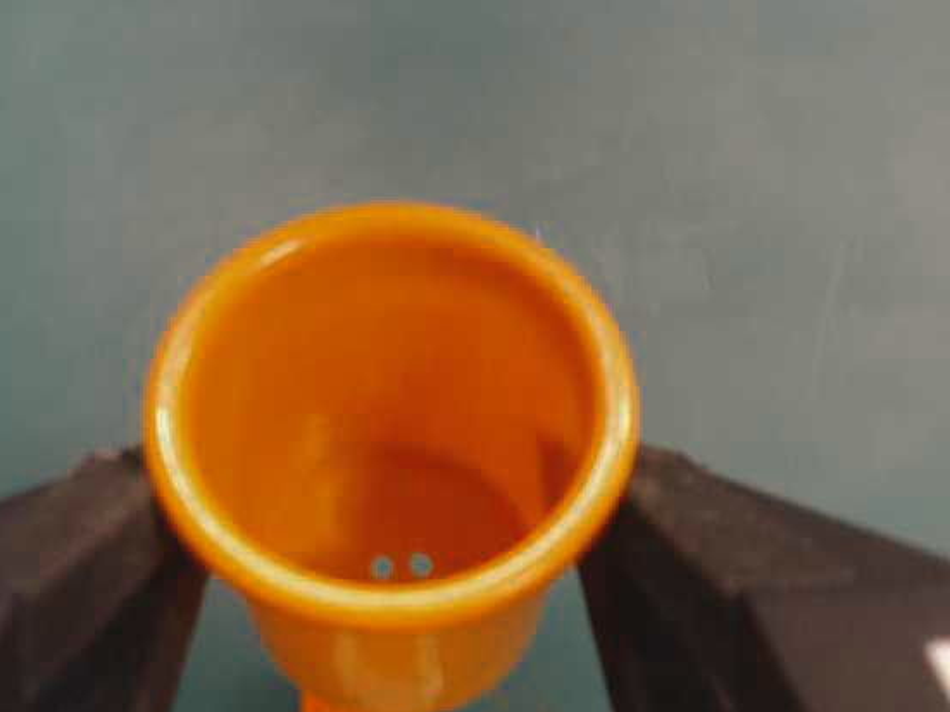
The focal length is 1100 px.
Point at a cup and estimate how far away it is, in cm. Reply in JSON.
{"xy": [390, 430], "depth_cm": 15.8}
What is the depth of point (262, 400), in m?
0.146
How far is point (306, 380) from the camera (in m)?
0.150
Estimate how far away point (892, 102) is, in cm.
30.4
